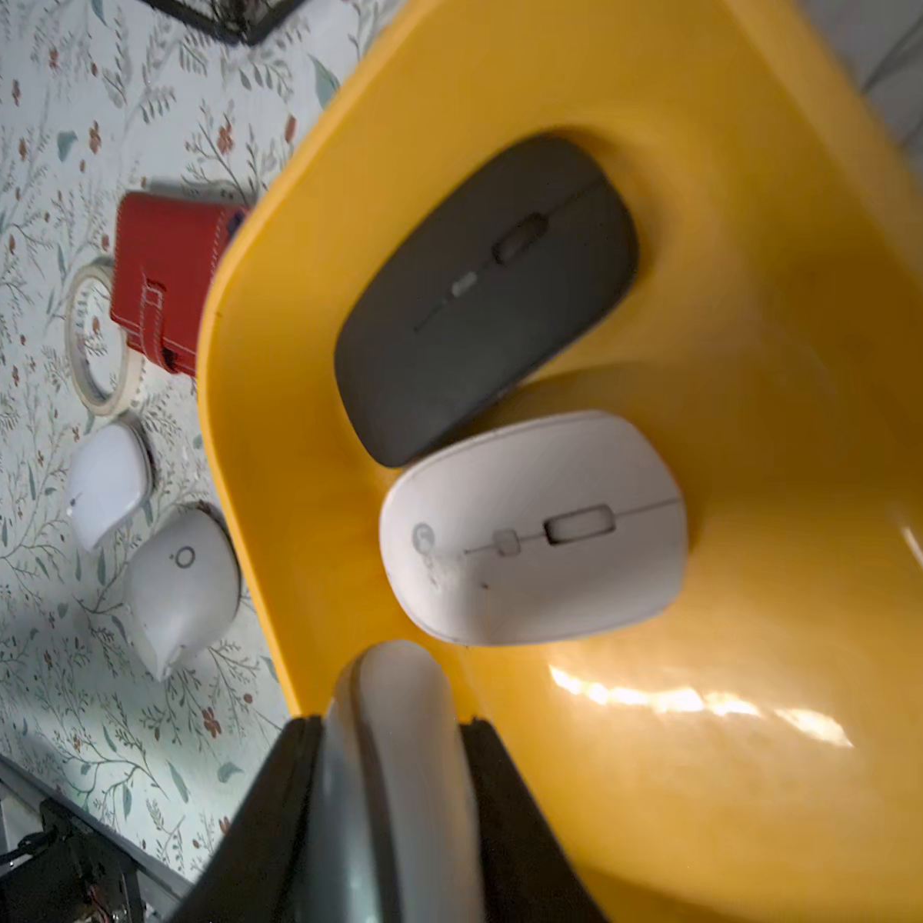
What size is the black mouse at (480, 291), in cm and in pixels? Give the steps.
Physical size ≈ 10.4 cm
Endpoints: (342, 399), (613, 187)
Size in the image = √((613 - 342)² + (399 - 187)²) = 344 px
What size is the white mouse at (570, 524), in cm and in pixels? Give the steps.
Physical size ≈ 8.6 cm
Endpoints: (386, 570), (680, 498)
Size in the image = √((680 - 386)² + (570 - 498)²) = 303 px
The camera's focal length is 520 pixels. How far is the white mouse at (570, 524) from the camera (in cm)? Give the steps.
Depth = focal length × physical size / size in the image = 520 × 8.6 / 303 = 14.8 cm
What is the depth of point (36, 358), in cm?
42.8
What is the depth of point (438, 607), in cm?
15.5
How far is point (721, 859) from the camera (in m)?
0.145
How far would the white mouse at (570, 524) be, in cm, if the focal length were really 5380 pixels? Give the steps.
Depth = focal length × physical size / size in the image = 5380 × 8.6 / 303 = 152.7 cm
